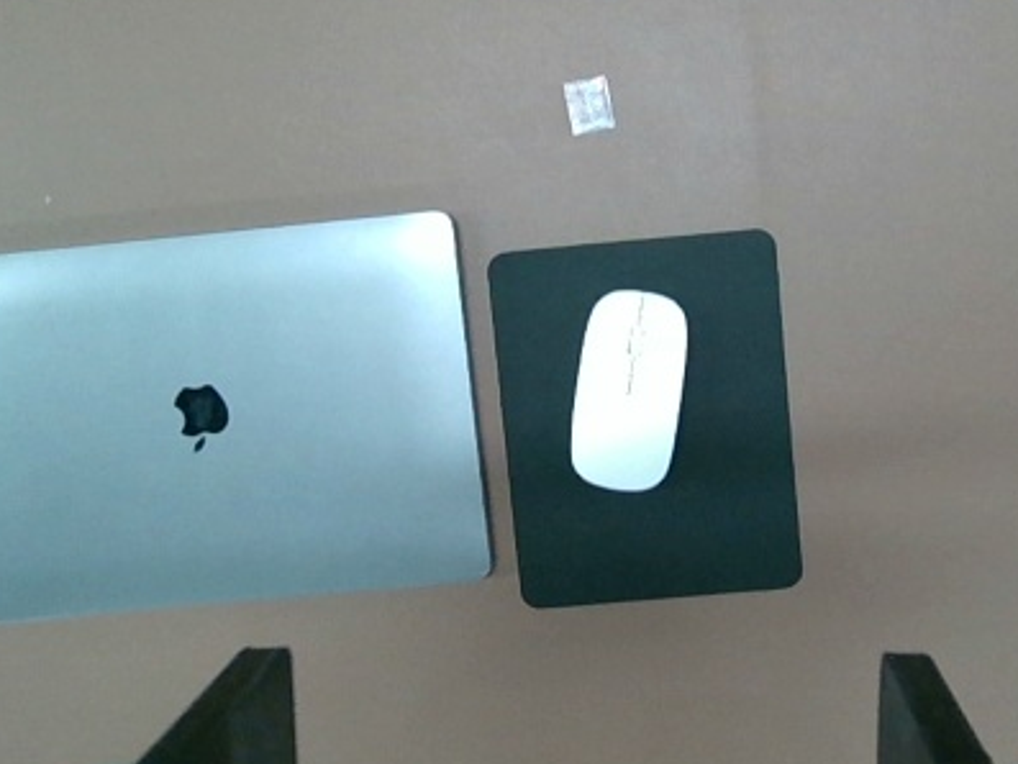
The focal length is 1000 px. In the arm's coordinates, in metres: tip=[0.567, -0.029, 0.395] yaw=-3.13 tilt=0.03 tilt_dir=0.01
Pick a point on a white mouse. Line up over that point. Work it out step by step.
White mouse: pixel (634, 347)
Going straight down, the gripper lands at: (654, 350)
Gap right in the picture: about -0.011 m
Gap up in the picture: about 0.002 m
Picture right, in the arm's axes = (cos(yaw), sin(yaw)) = (cos(-3.13), sin(-3.13)) = (-1.000, -0.012)
Picture up, in the arm's axes = (-sin(yaw), cos(yaw)) = (0.012, -1.000)
Move = gap right * picture right + gap up * picture up = -0.011 * (-1.000, -0.012) + 0.002 * (0.012, -1.000) = (0.011, -0.002) m
Target = tip + move = (0.567, -0.029) + (0.011, -0.002) = (0.578, -0.031) m
Length of the move = sqrt(0.011^2 + (-0.002)^2) = 0.011 m
Lined up to begin with (within 0.02 m)? 0.011 < 0.02, so yes
